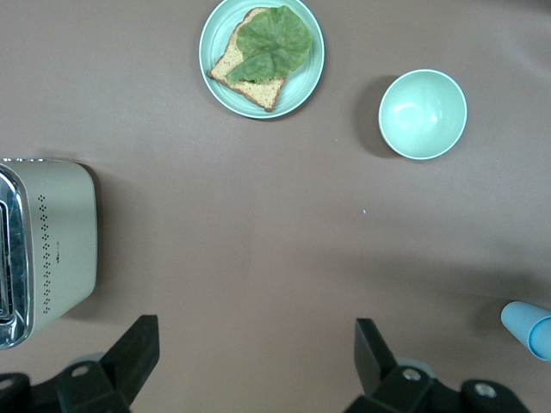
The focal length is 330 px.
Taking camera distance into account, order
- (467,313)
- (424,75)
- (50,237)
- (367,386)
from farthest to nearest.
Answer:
(467,313)
(424,75)
(50,237)
(367,386)

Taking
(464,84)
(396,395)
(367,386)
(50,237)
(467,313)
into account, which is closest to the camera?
(396,395)

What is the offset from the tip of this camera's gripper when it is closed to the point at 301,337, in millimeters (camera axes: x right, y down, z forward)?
(54, 174, 453)

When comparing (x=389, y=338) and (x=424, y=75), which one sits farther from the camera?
(x=389, y=338)

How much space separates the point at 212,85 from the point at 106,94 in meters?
0.18

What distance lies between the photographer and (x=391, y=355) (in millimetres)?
118

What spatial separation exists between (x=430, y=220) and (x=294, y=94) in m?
0.32

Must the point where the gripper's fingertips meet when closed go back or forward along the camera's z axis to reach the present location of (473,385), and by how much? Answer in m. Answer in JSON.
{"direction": "back", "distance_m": 0.065}

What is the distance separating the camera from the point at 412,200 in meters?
0.58

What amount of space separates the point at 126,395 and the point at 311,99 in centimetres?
51.8

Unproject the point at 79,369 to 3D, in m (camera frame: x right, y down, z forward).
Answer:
(-0.062, 0.050, 0.104)

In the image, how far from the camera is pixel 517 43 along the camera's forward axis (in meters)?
0.54

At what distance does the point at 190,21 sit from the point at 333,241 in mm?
442

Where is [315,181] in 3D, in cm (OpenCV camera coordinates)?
(6.4, -5.0, 57.8)

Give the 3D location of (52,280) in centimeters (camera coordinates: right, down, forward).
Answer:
(-31.9, 9.9, 46.7)

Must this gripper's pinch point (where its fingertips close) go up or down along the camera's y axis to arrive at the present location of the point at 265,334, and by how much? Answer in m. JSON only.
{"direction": "down", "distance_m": 0.168}

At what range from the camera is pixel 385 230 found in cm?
58.8

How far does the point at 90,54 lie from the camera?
0.55 m

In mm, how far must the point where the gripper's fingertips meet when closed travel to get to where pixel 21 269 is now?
411

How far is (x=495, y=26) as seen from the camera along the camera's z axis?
1.771ft

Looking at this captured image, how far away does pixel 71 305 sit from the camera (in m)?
0.53

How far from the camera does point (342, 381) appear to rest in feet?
2.06

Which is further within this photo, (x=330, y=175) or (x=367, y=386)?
(x=330, y=175)

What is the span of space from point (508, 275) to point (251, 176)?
0.49 meters

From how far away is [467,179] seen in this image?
57.4cm

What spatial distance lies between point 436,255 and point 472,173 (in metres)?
0.16
